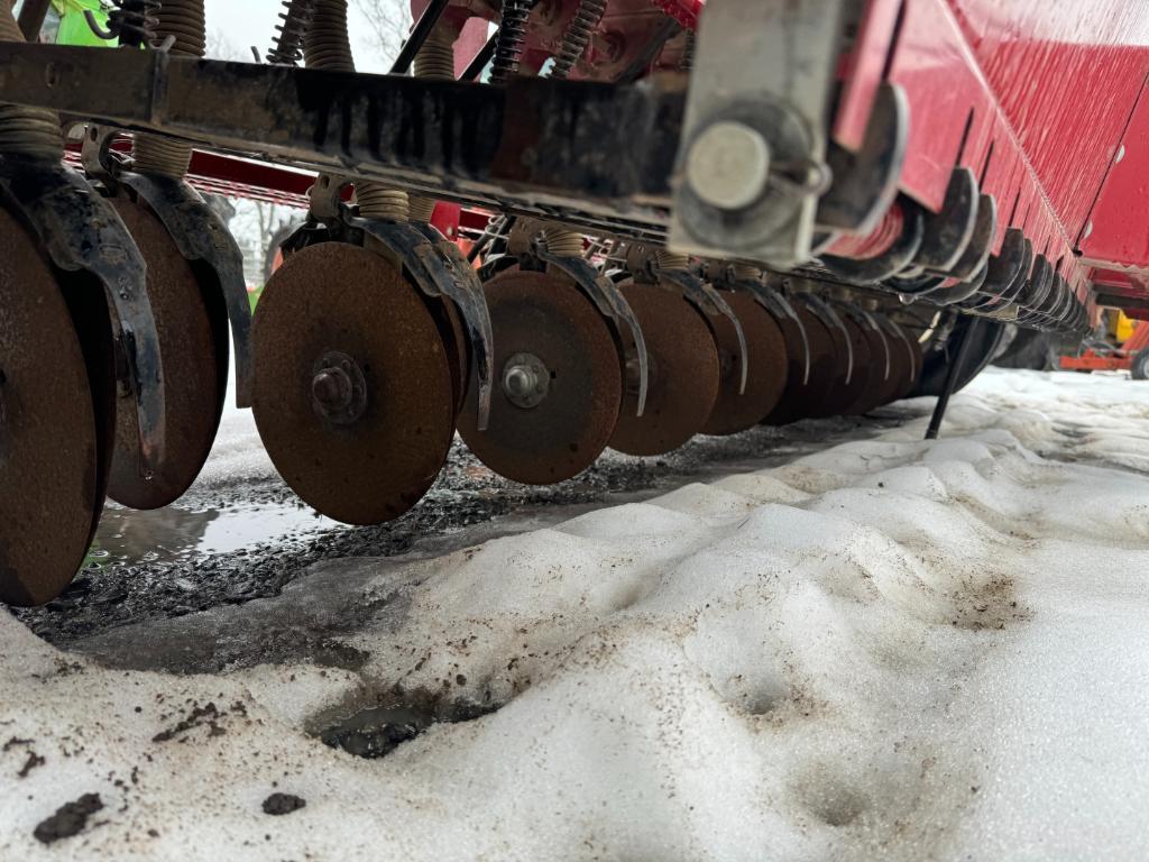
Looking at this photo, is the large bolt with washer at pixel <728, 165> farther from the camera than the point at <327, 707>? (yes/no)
no
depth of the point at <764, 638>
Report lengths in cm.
139.0cm
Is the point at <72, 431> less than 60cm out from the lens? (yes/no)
no
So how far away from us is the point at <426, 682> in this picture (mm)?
1385mm
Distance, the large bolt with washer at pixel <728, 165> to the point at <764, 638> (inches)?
25.4in
